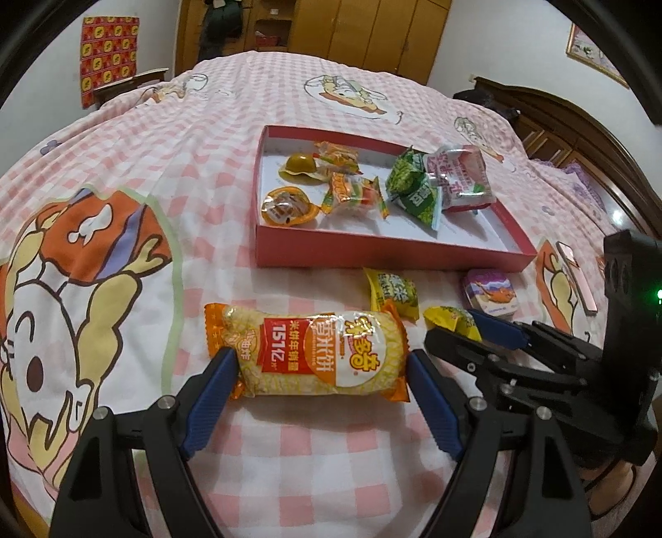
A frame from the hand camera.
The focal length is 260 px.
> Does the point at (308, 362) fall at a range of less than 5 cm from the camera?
no
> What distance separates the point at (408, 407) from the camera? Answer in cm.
12.9 cm
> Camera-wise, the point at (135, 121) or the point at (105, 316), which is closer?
the point at (105, 316)
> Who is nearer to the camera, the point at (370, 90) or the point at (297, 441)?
the point at (297, 441)
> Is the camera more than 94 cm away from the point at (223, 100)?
no
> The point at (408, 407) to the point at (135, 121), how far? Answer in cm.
52.5 cm
